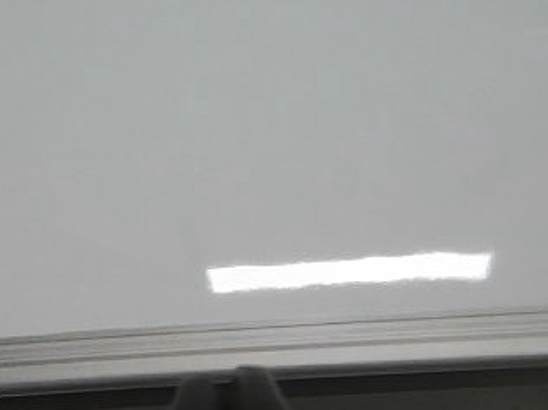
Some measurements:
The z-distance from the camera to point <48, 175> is 31.6 cm.
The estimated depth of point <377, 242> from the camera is 31.1 cm.
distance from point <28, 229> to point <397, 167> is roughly 14.1 cm
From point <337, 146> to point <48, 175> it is 11.0 cm.
